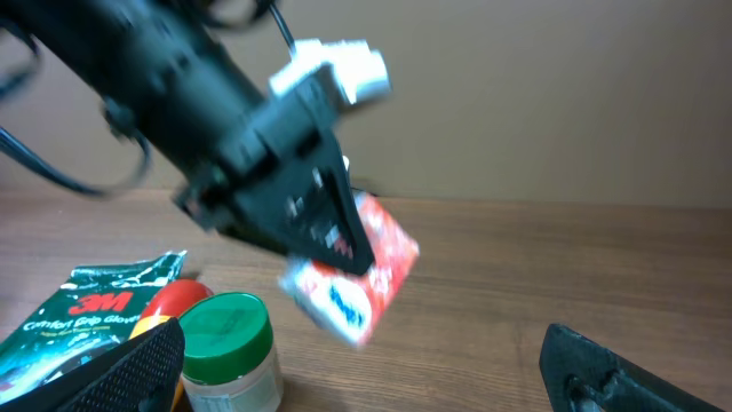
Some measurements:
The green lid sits 23 centimetres from the camera.
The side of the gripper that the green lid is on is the left.
